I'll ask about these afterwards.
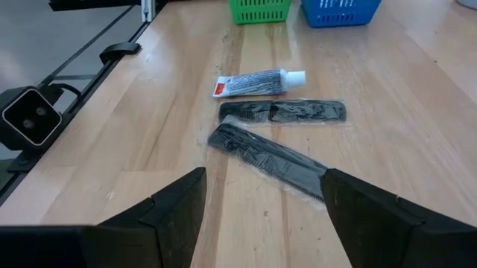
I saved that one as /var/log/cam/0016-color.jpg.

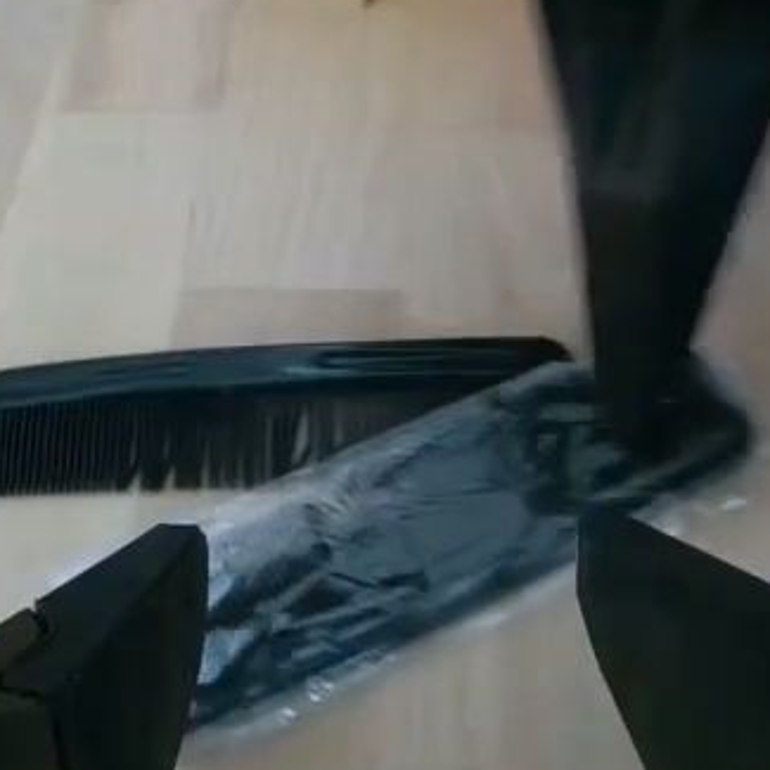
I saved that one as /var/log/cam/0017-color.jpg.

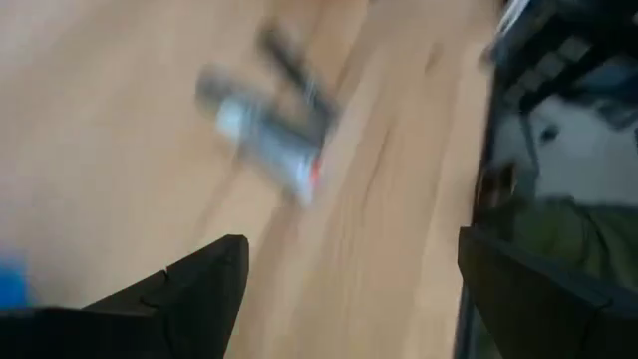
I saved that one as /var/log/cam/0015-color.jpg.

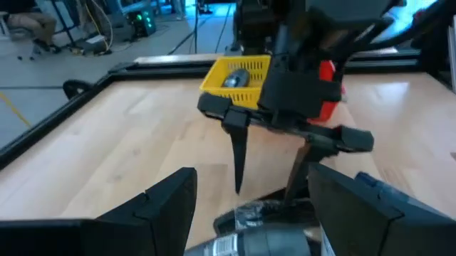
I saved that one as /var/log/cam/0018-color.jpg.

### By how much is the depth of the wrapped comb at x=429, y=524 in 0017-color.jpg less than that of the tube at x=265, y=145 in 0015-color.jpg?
14.9 cm.

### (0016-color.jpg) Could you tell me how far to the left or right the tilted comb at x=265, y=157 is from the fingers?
Right by 1.3 cm.

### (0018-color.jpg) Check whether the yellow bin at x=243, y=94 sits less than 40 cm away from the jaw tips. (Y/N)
Y.

